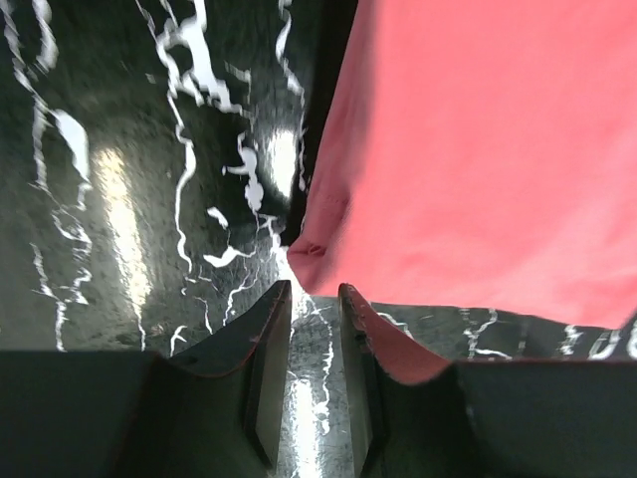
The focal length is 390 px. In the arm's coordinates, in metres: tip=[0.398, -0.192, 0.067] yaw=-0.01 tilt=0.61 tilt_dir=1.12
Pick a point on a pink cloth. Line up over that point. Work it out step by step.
Pink cloth: at (474, 184)
Spot straight below the gripper: (304, 276)
Error right in the picture ≈ 0.076 m
Error up in the picture ≈ 0.038 m
Picture right, in the arm's axes = (cos(yaw), sin(yaw)) = (cos(-0.01), sin(-0.01)) = (1.000, -0.010)
Picture up, in the arm's axes = (-sin(yaw), cos(yaw)) = (0.010, 1.000)
Move = error right × picture right + error up × picture up = 0.076 × (1.000, -0.010) + 0.038 × (0.010, 1.000) = (0.076, 0.037) m
New position = tip + move = (0.398, -0.192) + (0.076, 0.037) = (0.474, -0.155) m
Length of the move = √(0.076² + 0.037²) = 0.085 m
Lined up before moving (within 0.02 m)? 0.085 ≥ 0.02, so no
